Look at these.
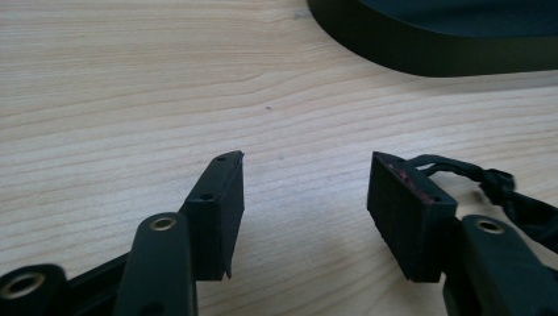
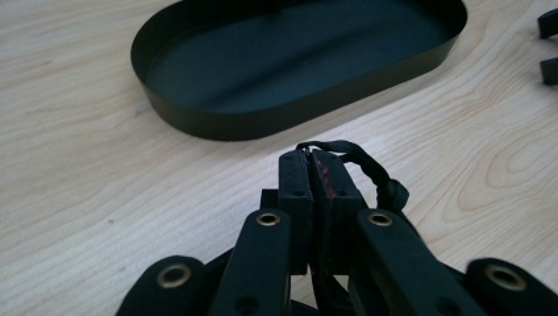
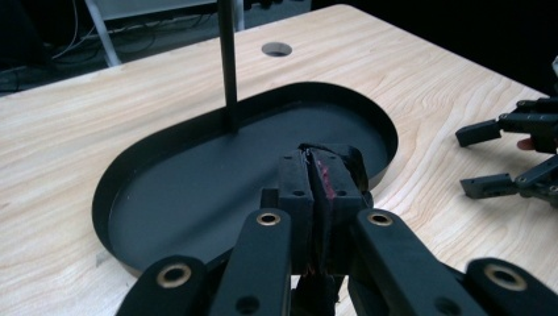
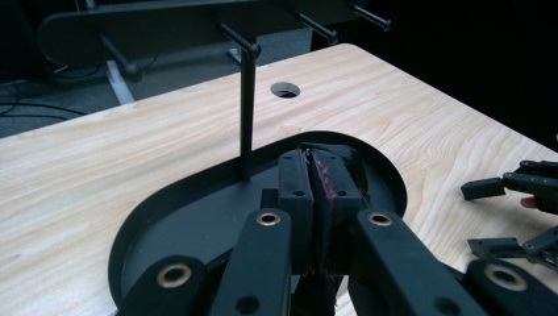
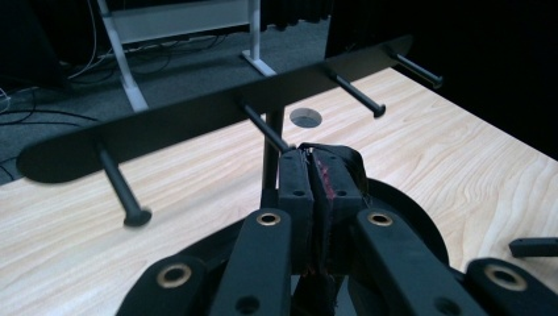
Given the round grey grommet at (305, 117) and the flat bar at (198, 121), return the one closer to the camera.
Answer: The flat bar.
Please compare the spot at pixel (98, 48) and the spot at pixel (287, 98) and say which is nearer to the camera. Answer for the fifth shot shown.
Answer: The spot at pixel (287, 98).
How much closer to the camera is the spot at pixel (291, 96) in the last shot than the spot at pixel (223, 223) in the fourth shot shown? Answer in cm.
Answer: 11.9 centimetres.
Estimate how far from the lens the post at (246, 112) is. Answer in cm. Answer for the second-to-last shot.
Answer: 25.6 centimetres.
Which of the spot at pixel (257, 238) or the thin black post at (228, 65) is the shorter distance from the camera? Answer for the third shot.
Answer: The spot at pixel (257, 238).
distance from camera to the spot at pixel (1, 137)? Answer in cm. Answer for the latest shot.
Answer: 124.7 centimetres.
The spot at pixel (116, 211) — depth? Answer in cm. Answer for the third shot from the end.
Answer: 24.9 centimetres.
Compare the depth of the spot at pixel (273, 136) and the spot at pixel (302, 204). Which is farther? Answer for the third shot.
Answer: The spot at pixel (273, 136).
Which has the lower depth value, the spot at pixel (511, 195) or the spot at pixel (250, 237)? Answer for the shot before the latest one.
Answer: The spot at pixel (250, 237).
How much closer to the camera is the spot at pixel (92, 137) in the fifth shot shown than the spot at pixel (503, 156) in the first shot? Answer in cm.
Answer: 4.4 centimetres.
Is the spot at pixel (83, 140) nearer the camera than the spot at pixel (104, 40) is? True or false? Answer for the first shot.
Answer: True.
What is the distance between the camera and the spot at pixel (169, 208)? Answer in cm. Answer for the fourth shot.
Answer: 28.8 centimetres.
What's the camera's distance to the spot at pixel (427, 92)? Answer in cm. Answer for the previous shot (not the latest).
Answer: 51.0 centimetres.
